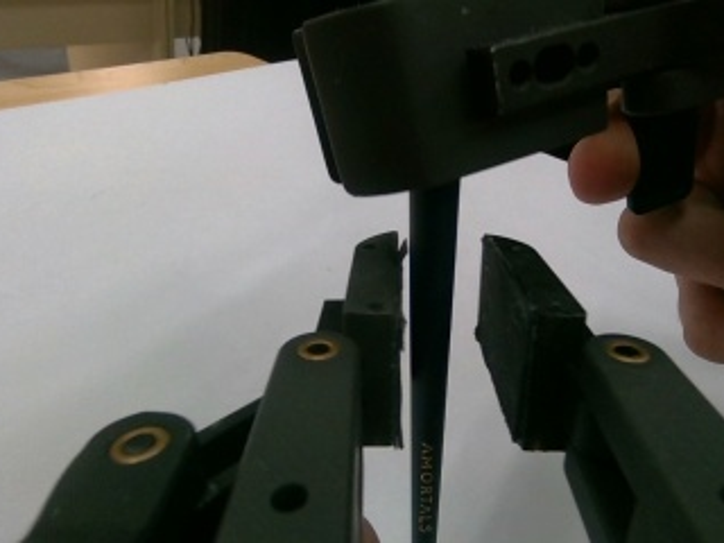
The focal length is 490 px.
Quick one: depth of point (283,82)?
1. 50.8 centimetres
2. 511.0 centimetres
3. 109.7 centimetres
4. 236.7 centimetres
1.
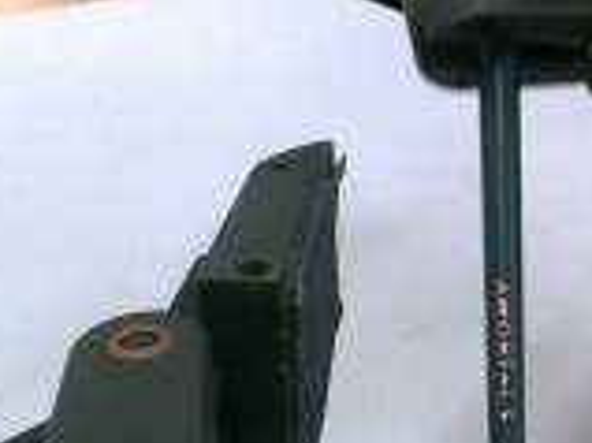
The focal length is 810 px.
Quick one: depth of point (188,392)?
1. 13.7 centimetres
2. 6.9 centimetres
2.
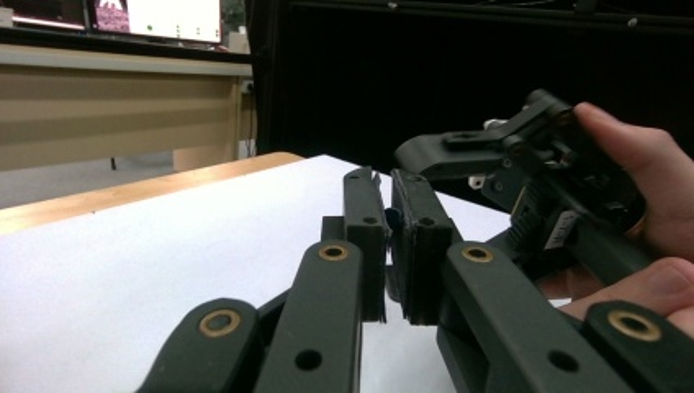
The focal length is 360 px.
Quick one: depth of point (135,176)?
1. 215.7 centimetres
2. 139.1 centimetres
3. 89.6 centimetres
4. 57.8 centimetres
1.
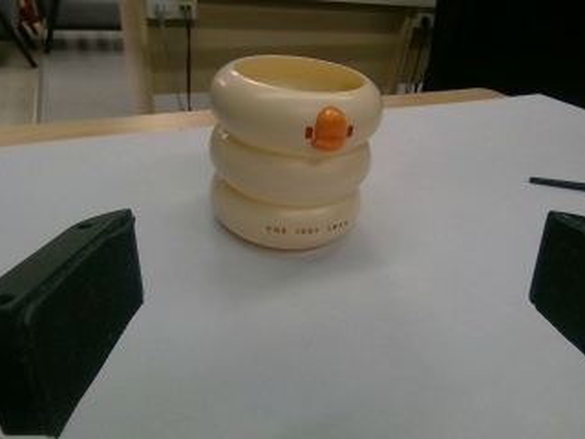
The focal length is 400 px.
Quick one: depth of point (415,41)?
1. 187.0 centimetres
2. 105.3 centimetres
1.
